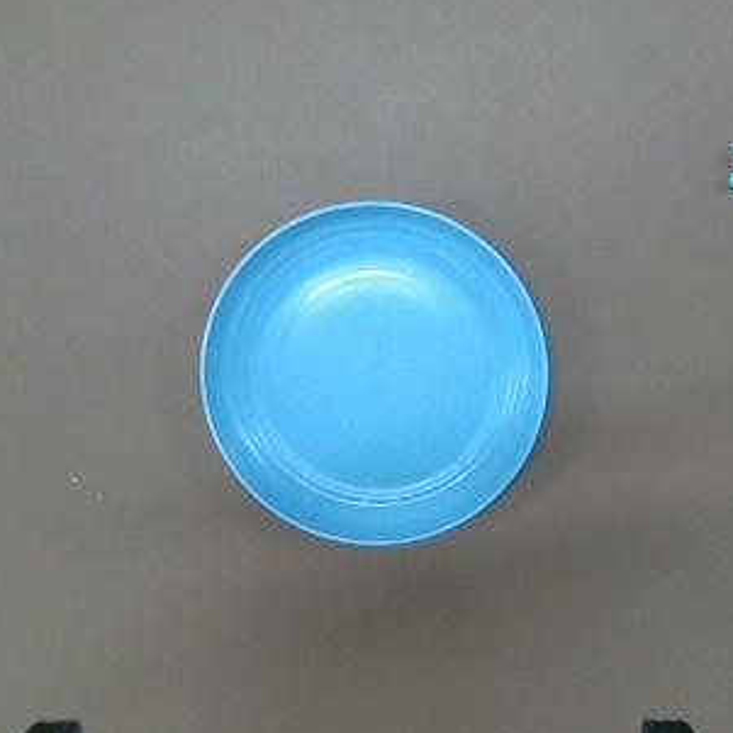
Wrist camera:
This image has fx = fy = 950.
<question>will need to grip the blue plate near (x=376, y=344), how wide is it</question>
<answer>About 196mm, judging by the image.</answer>
